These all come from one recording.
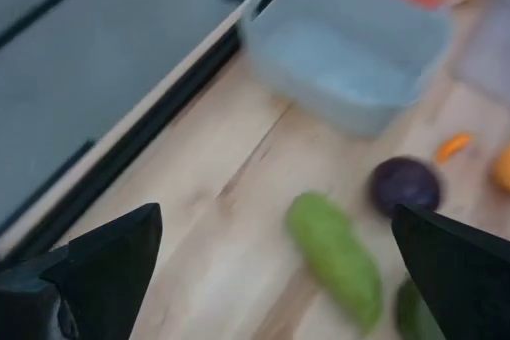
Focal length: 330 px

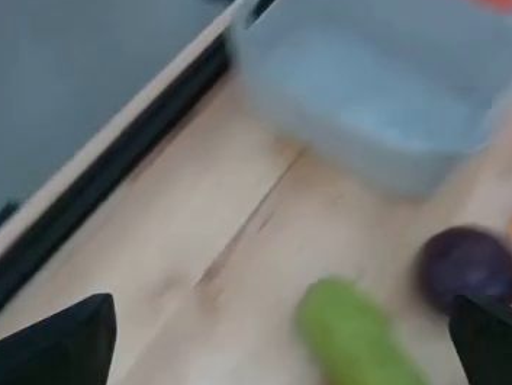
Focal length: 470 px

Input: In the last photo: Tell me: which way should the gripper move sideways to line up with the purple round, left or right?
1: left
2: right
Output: 2
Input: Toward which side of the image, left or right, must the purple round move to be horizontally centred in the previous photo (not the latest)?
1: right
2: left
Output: 2
